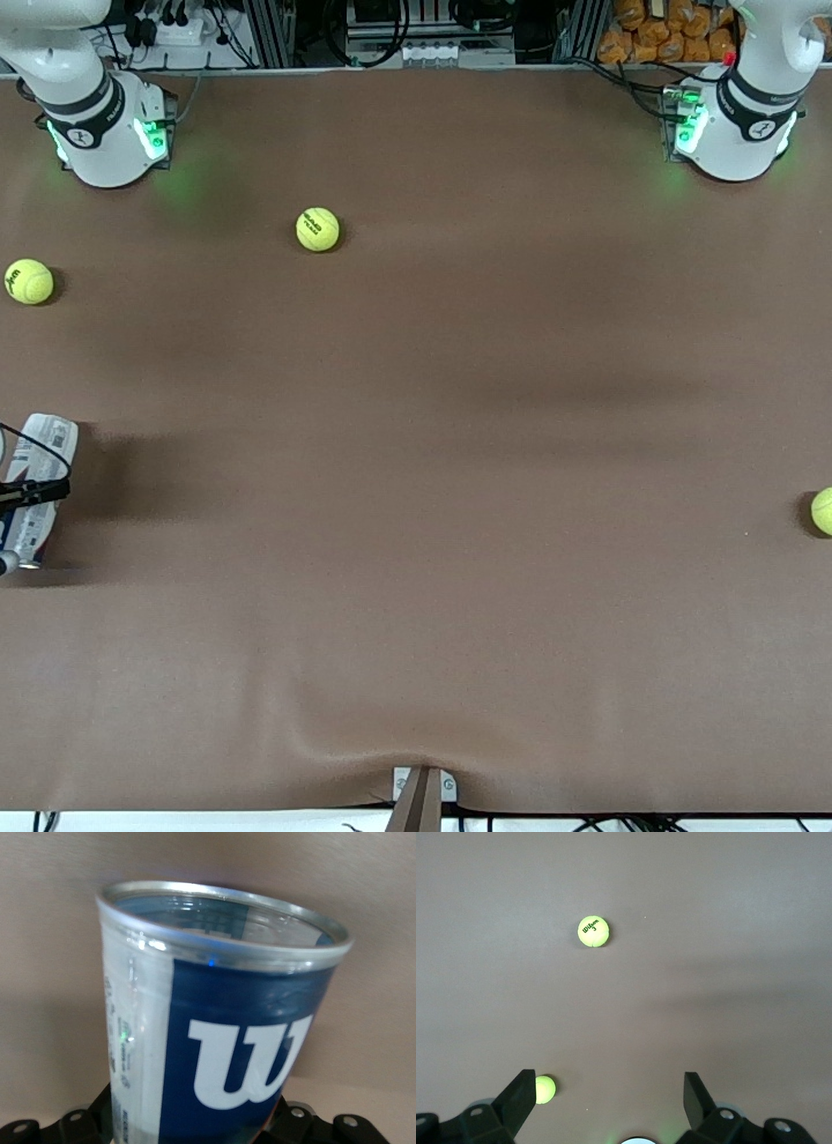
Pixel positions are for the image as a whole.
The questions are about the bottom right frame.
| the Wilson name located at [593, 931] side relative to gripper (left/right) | left |
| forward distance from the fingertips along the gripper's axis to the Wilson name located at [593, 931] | 38.6 centimeters |
